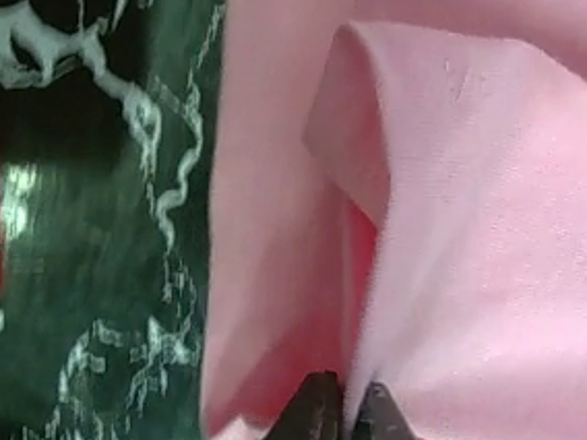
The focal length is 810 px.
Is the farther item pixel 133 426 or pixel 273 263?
pixel 133 426

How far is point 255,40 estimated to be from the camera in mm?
151

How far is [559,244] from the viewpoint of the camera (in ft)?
0.51

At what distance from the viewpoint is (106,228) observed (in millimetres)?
168

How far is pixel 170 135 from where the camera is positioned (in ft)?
0.52

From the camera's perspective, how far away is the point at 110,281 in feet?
0.57

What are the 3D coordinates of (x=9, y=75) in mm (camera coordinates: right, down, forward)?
(-52, -26, 155)

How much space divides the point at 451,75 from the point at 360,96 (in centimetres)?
1.7

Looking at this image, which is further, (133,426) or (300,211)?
(133,426)

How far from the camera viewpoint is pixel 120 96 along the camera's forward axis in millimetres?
156

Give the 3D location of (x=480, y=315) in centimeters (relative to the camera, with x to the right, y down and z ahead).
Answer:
(3.8, 1.9, 15.9)

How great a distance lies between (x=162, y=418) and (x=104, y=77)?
0.08 meters

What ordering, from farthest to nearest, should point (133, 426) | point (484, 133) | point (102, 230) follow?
point (133, 426)
point (102, 230)
point (484, 133)

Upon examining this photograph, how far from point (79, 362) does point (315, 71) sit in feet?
0.27

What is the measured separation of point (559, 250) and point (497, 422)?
1.58 inches

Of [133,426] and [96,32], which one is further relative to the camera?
[133,426]

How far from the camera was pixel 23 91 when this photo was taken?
156 mm

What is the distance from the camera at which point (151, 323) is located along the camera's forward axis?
177 millimetres

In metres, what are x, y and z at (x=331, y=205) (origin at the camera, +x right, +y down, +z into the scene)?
(0.008, -0.003, 0.158)

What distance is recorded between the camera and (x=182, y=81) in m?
0.16

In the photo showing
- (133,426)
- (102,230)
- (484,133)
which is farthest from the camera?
(133,426)

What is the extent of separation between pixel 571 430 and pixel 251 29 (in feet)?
0.35

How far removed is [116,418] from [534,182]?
0.11 metres
